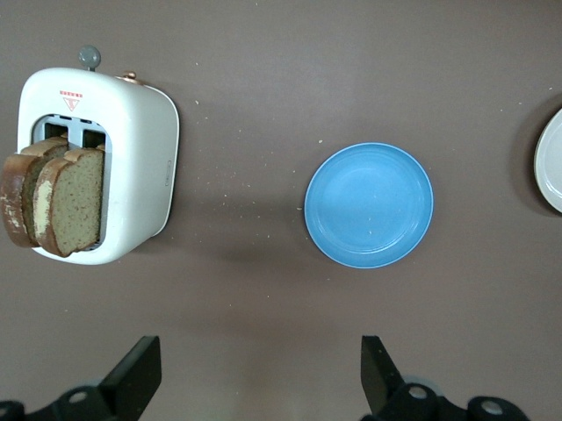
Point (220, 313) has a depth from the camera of 0.592 meters.
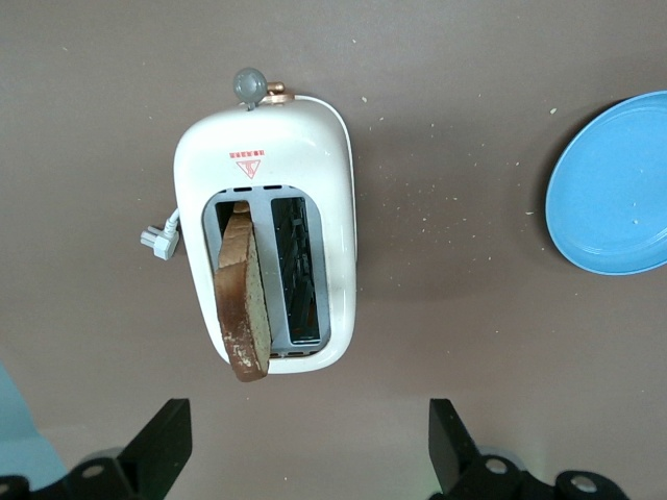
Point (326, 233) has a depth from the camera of 0.302 meters.
